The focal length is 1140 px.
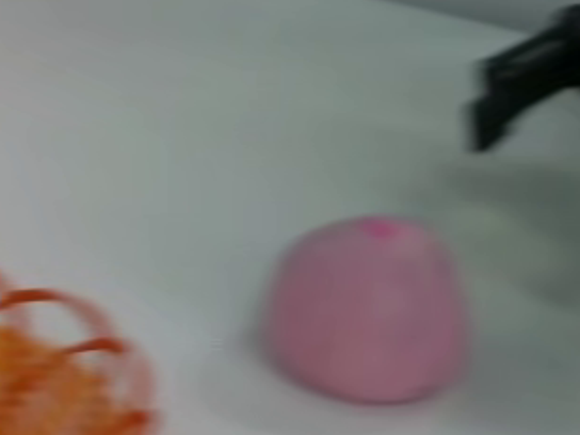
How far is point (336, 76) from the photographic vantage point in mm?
616

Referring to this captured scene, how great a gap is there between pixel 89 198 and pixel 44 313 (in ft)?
0.284

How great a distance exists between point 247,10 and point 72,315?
0.384 m

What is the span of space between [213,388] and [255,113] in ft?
0.764

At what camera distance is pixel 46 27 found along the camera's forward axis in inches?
24.44

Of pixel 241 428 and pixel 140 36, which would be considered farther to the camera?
pixel 140 36

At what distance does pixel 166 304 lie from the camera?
375 mm

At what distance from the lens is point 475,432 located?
1.080 feet

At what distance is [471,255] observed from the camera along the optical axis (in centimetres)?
43.6

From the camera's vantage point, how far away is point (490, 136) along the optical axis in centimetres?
41.6

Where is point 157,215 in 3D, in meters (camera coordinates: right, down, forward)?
(-0.049, -0.001, 0.431)

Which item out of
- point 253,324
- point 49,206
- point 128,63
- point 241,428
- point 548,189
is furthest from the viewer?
point 128,63

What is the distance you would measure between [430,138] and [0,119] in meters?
0.196

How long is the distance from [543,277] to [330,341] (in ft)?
0.434

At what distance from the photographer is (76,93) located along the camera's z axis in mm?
538

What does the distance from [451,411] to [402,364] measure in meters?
0.026

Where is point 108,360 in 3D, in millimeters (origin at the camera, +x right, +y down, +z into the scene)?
(-53, 42, 337)

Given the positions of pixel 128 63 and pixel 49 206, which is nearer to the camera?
pixel 49 206

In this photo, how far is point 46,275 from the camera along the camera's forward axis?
381 millimetres

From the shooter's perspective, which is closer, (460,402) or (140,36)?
(460,402)

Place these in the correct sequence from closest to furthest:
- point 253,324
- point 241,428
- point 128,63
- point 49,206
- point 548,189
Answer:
point 241,428, point 253,324, point 49,206, point 548,189, point 128,63

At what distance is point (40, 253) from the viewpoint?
1.293 ft

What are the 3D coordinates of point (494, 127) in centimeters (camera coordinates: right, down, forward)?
(7.4, -3.3, 41.4)
